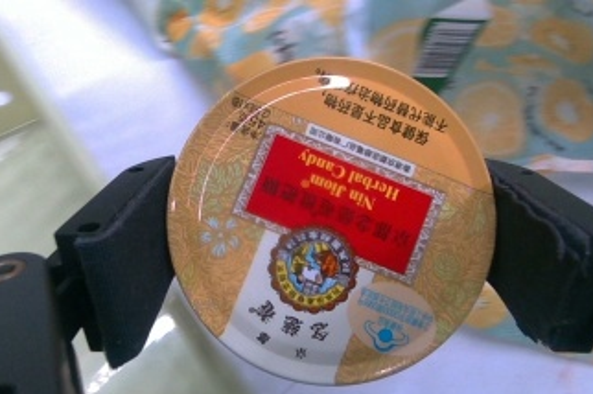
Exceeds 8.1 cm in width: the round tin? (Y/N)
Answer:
N.
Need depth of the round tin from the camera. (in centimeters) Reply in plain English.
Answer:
The round tin is at a depth of 7.9 cm.
